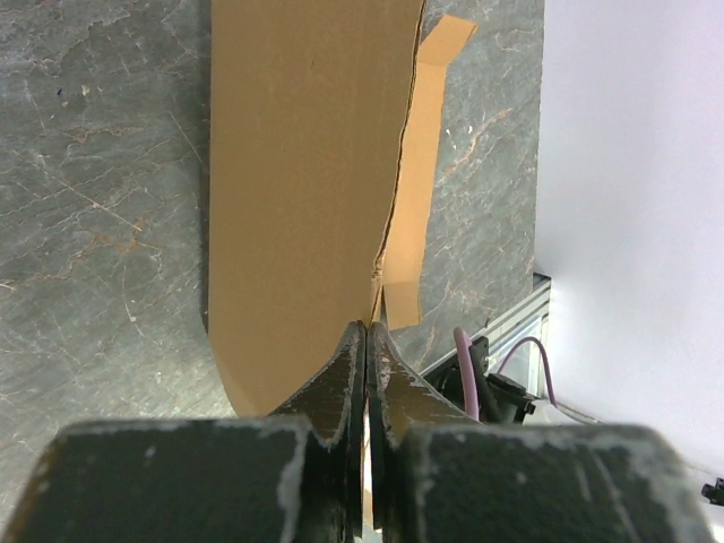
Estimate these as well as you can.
1. I wonder if point column 662, row 309 is further away from the camera than point column 192, row 63. (Y/N)
Y.
2. How far apart are point column 662, row 309 and point column 562, row 247 in real space, point to point?
190 mm.
3. 100 mm — is point column 289, row 198 closer than that to the camera? (Y/N)
N.
4. i need the depth for point column 451, row 222
609 mm.
5. closer to camera: point column 532, row 138 or point column 562, row 247?
Point column 532, row 138.
6. How far back from the lens is point column 428, row 361?
649 mm.
